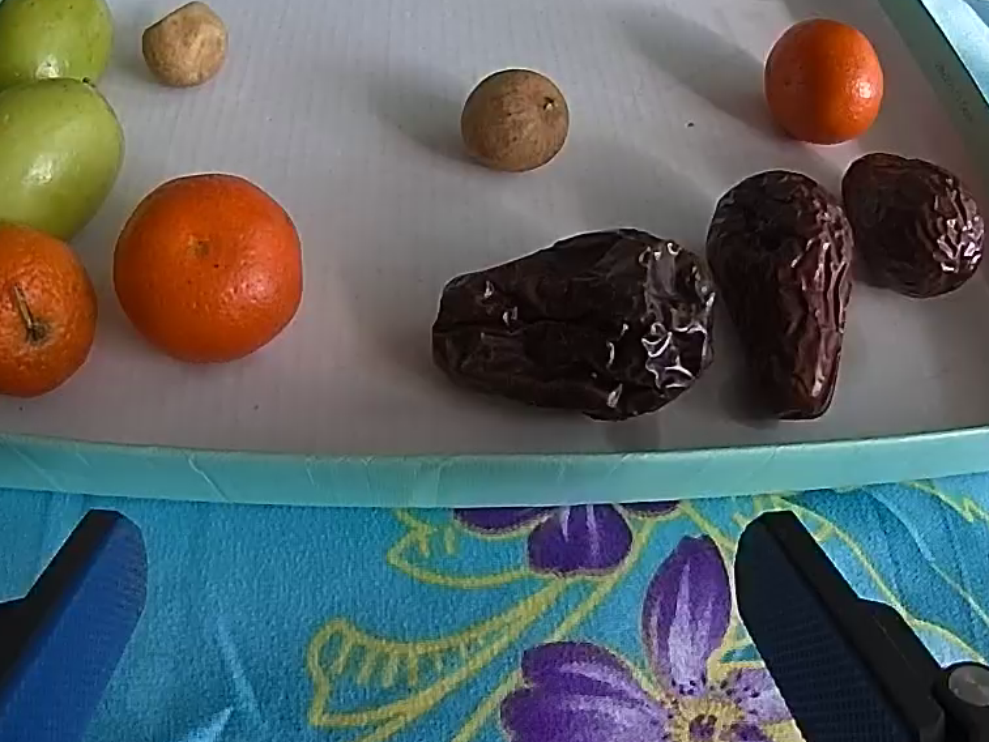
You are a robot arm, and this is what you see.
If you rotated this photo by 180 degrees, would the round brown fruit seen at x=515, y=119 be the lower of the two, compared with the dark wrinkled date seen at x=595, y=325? yes
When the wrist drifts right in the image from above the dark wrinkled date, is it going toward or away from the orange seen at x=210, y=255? away from
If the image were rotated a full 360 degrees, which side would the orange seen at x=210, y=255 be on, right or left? left
